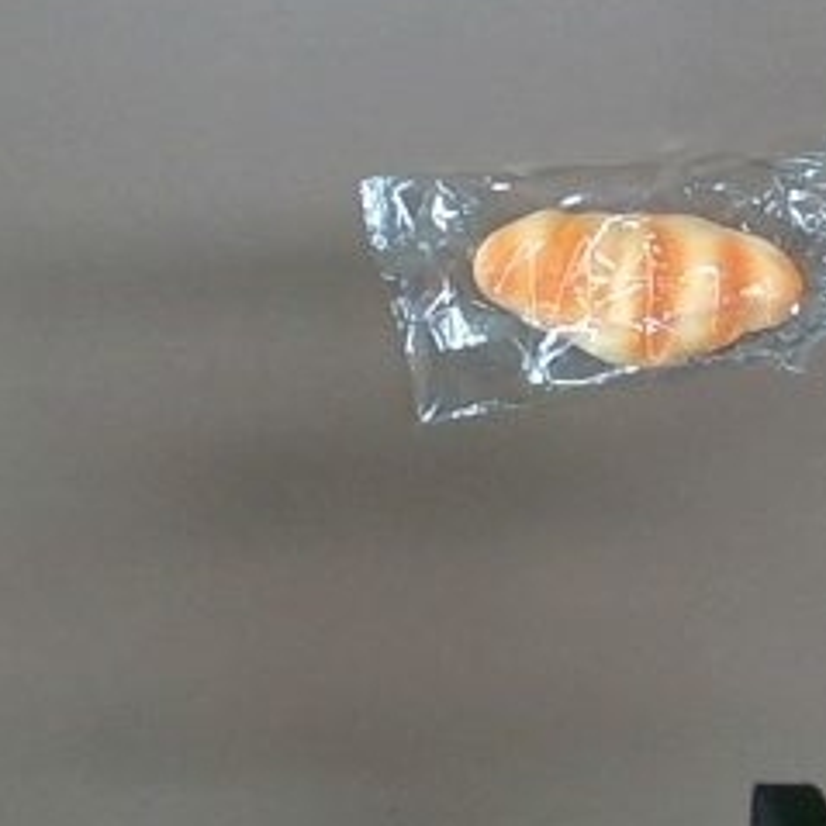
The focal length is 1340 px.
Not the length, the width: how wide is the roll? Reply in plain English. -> 6.2 centimetres
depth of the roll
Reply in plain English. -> Somewhere near 53.5 centimetres.
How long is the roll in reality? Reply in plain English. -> 13.1 centimetres, roughly.
